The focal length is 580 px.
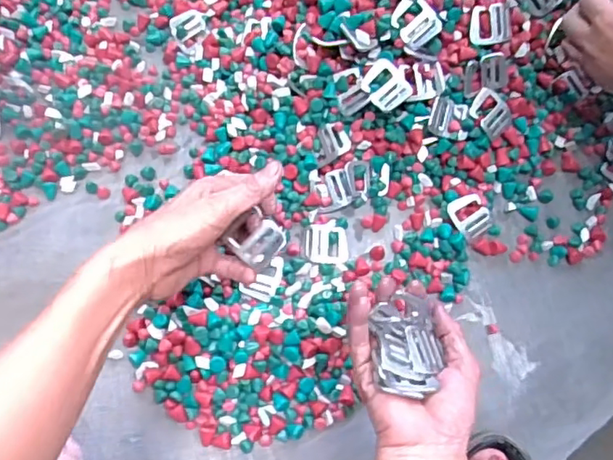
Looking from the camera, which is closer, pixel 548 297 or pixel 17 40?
pixel 548 297

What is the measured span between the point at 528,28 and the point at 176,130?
36.5 centimetres

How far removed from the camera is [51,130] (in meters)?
0.581

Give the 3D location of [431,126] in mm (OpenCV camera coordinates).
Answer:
(120, -100, 558)

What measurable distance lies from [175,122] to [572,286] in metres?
0.420

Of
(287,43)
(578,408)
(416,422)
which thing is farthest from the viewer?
(287,43)

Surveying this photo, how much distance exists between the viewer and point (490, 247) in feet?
1.828

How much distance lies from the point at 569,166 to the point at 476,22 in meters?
0.173

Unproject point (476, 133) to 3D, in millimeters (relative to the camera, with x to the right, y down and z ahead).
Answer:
(165, -93, 561)

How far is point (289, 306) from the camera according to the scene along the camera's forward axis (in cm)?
53.3

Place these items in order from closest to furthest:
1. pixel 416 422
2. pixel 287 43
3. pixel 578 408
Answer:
pixel 416 422 → pixel 578 408 → pixel 287 43

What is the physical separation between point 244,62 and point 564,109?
0.328 m

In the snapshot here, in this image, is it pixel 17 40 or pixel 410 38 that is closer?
pixel 410 38

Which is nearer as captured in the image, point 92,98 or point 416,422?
point 416,422

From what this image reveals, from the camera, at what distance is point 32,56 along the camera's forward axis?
0.601 meters

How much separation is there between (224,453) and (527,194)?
0.379 meters

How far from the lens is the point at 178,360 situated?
0.518m

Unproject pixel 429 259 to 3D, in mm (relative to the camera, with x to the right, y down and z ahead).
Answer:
(116, 28, 547)

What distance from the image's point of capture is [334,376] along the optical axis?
0.522m

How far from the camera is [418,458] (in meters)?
0.365

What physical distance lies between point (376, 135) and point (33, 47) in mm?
369

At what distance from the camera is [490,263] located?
1.854 ft

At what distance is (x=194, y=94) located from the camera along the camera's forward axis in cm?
60.1
